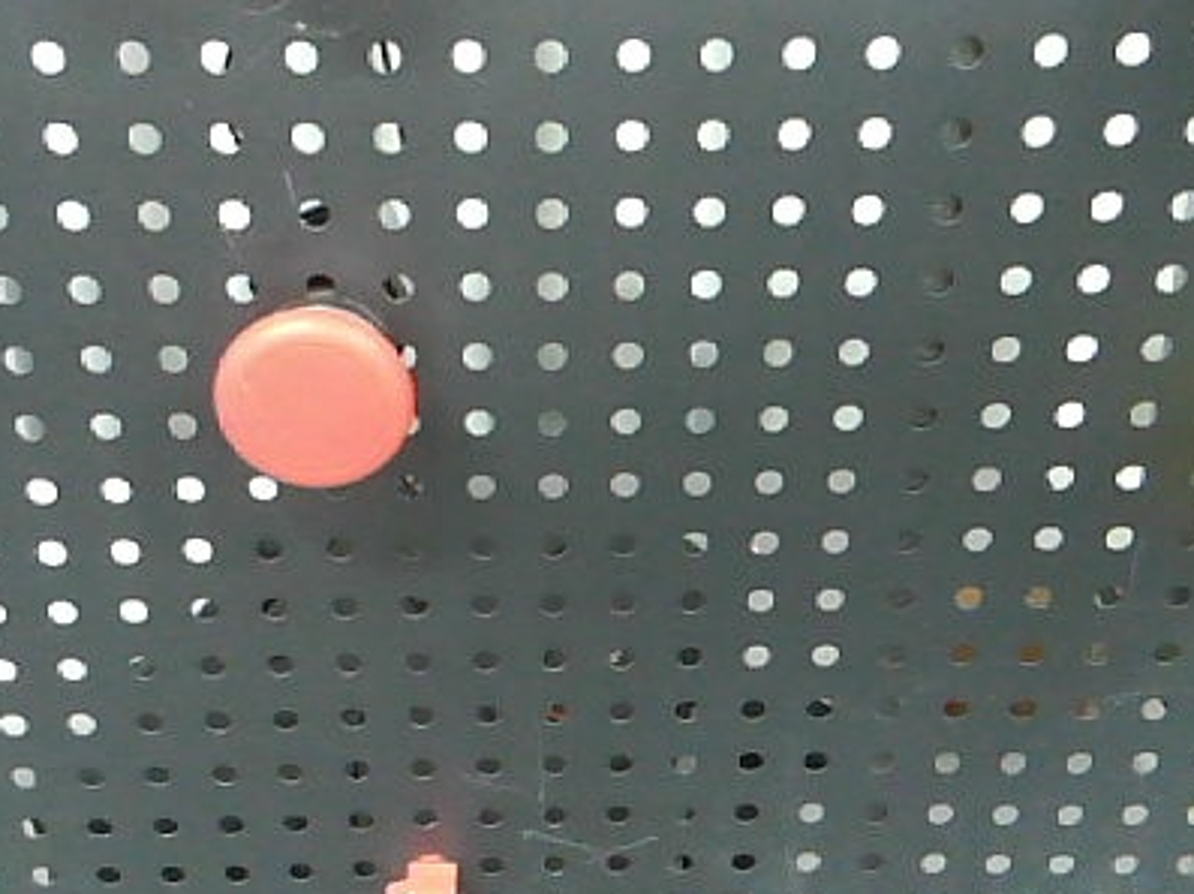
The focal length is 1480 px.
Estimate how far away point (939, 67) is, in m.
0.284
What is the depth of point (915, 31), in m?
0.281
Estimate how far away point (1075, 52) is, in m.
0.283
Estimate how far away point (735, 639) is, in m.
0.342
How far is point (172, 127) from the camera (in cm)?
28.5
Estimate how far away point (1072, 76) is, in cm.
28.6
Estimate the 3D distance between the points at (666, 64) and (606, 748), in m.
0.165
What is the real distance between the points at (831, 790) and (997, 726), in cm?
4.3
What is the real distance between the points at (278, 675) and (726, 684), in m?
0.105
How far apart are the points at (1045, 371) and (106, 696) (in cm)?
22.4
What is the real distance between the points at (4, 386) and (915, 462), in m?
0.195
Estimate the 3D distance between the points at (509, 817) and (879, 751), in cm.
9.2
